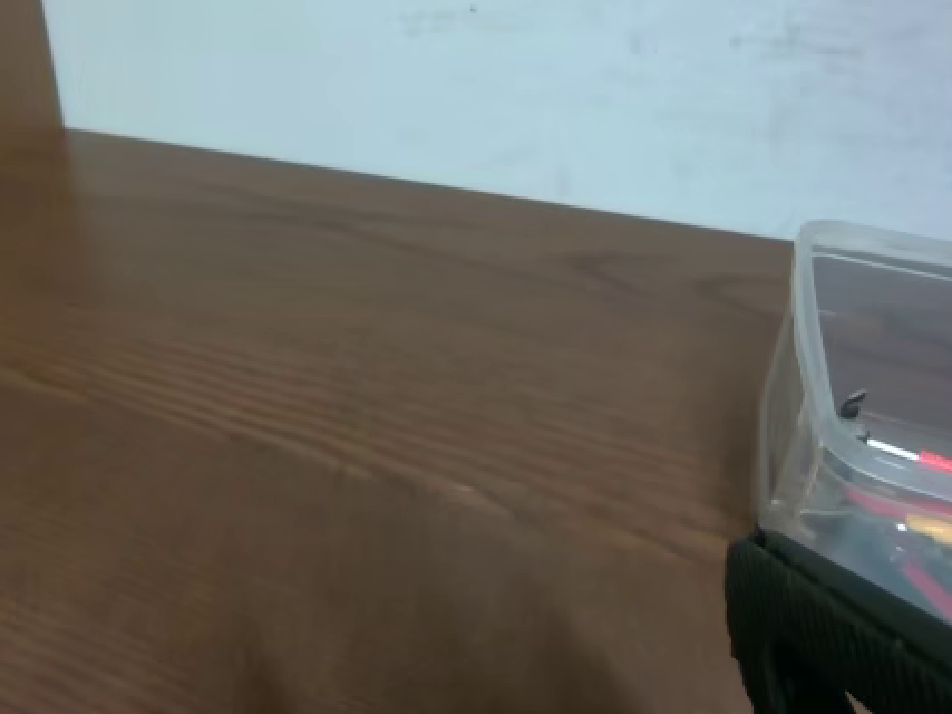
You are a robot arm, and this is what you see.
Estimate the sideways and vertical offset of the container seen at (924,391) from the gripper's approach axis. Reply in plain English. Shift 28.1 cm to the right and 12.5 cm down.
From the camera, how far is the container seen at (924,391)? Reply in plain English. It's about 36.8 cm away.
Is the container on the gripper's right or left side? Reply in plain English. Right for the container.
